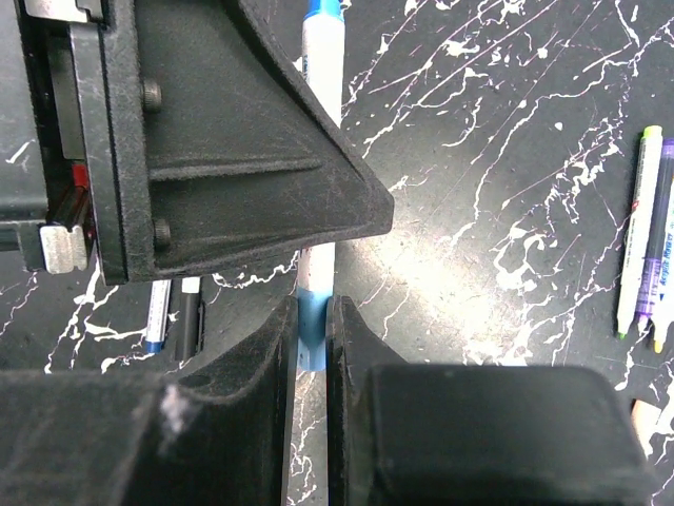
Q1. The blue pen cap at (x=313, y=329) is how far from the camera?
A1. approx. 14.2 cm

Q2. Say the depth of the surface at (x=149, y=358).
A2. approx. 26.1 cm

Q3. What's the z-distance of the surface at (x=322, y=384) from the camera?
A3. approx. 25.8 cm

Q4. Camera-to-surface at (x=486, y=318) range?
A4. approx. 25.8 cm

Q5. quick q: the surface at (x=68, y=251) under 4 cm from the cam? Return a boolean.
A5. false

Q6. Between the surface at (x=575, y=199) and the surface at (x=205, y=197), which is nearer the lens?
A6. the surface at (x=205, y=197)

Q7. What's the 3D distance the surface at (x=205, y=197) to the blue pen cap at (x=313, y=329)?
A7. approx. 6.0 cm

